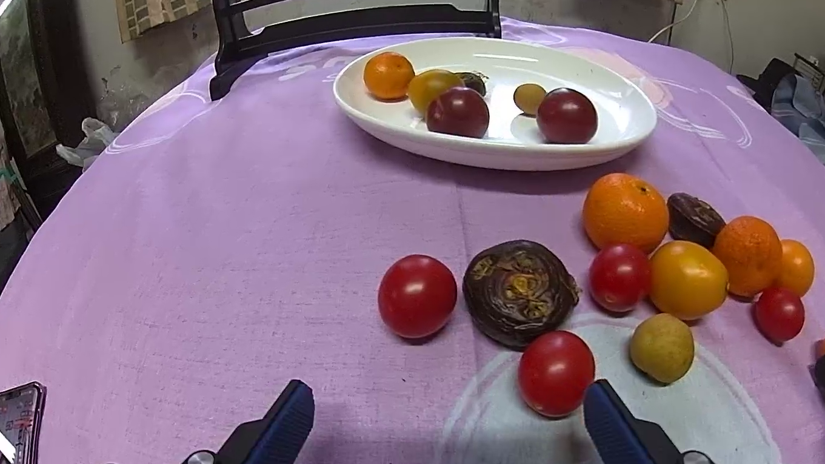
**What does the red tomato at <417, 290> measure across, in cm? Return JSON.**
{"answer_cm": 2.9}

